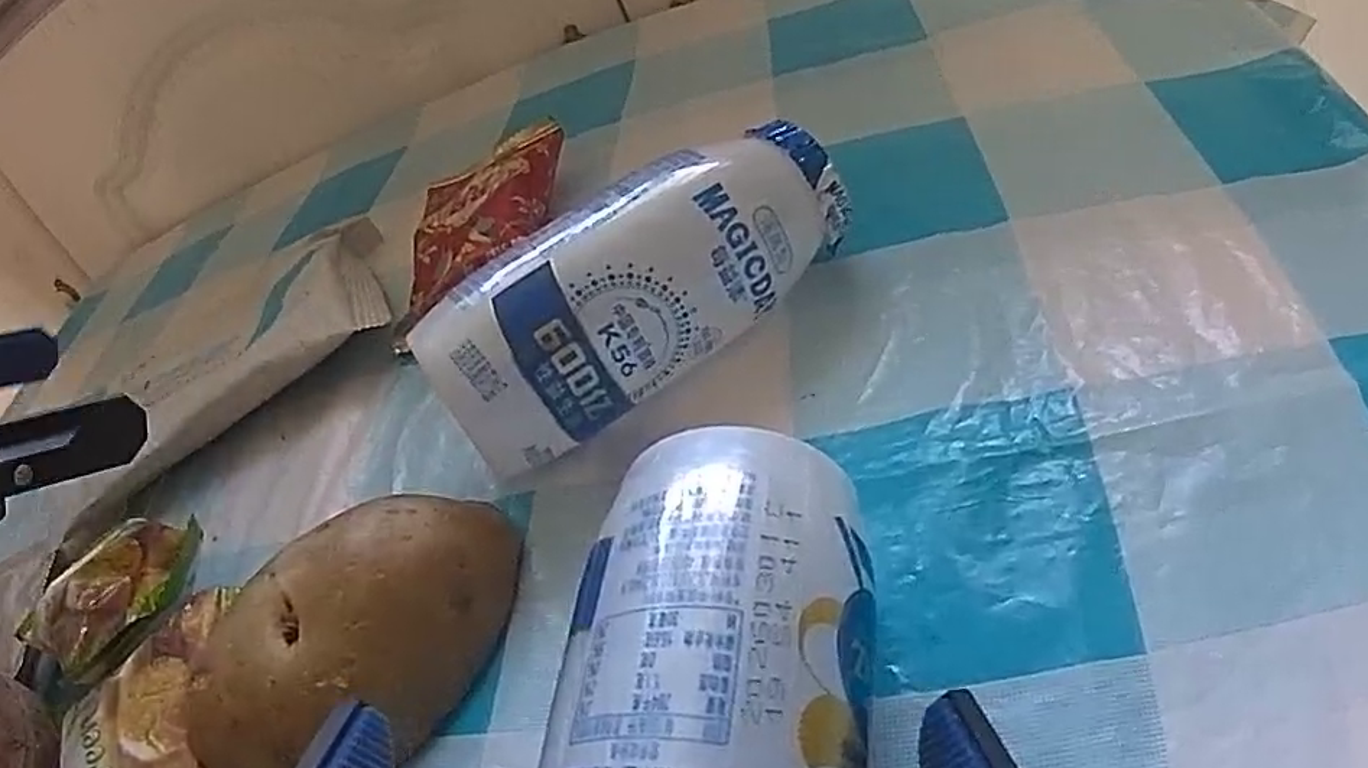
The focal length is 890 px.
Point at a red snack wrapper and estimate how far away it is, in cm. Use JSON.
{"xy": [478, 214], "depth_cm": 24.8}
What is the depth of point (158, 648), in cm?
17.6
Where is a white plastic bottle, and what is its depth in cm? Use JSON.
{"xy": [558, 337], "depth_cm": 16.5}
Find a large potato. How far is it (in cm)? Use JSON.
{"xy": [389, 605], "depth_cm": 15.5}
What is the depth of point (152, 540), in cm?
19.4
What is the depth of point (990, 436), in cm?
15.5
